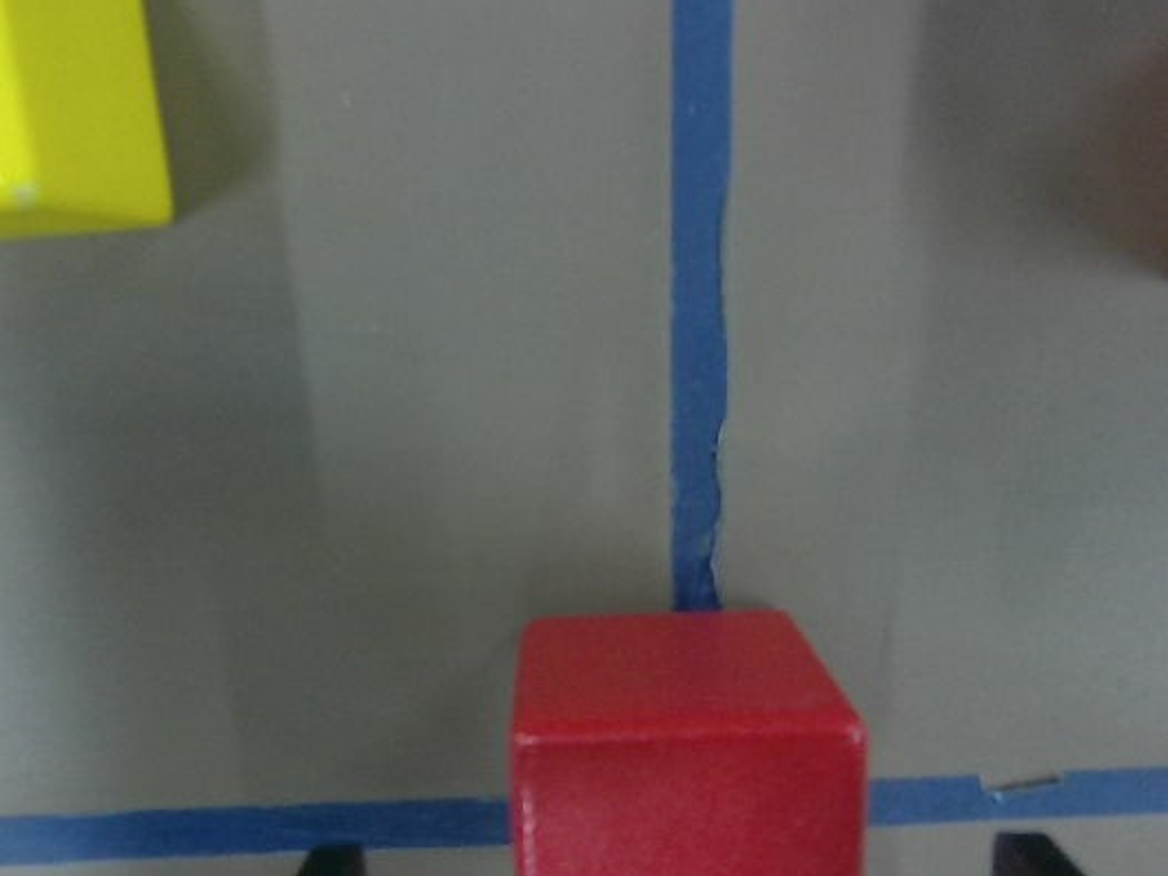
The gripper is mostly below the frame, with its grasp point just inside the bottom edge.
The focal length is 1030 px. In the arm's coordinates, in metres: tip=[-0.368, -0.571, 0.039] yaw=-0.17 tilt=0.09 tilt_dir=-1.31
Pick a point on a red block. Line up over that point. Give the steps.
Red block: at (690, 746)
Spot straight below the gripper: (670, 861)
Error right in the image ≈ 0.002 m
Error up in the image ≈ 0.024 m
Image right, in the arm's axes = (cos(yaw), sin(yaw)) = (cos(-0.17), sin(-0.17)) = (0.986, -0.169)
Image up, in the arm's axes = (-sin(yaw), cos(yaw)) = (0.169, 0.986)
Move = error right × image right + error up × image up = 0.002 × (0.986, -0.169) + 0.024 × (0.169, 0.986) = (0.006, 0.023) m
Goal = tip + move = (-0.368, -0.571) + (0.006, 0.023) = (-0.362, -0.548) m
Length of the move = √(0.006² + 0.023²) = 0.024 m
Lined up before the move (within 0.02 m)? 0.024 ≥ 0.02, so no
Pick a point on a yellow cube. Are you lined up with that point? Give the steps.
Yellow cube: at (16, 89)
Spot straight below the gripper: (670, 861)
Error right in the image ≈ -0.082 m
Error up in the image ≈ 0.113 m
Image right, in the arm's axes = (cos(yaw), sin(yaw)) = (cos(-0.17), sin(-0.17)) = (0.986, -0.169)
Image up, in the arm's axes = (-sin(yaw), cos(yaw)) = (0.169, 0.986)
Move = error right × image right + error up × image up = -0.082 × (0.986, -0.169) + 0.113 × (0.169, 0.986) = (-0.062, 0.125) m
Goal = tip + move = (-0.368, -0.571) + (-0.062, 0.125) = (-0.430, -0.446) m
Length of the move = √((-0.062)² + 0.125²) = 0.140 m
Lined up (within 0.02 m)? 0.140 ≥ 0.02, so no
